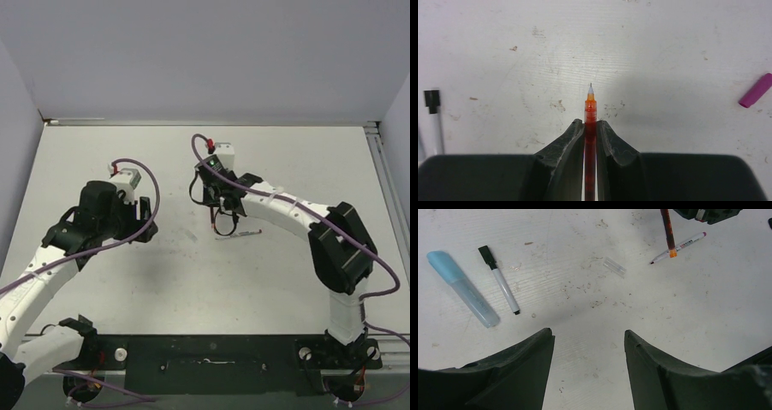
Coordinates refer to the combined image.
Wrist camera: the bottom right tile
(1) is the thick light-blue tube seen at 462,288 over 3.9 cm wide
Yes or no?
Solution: No.
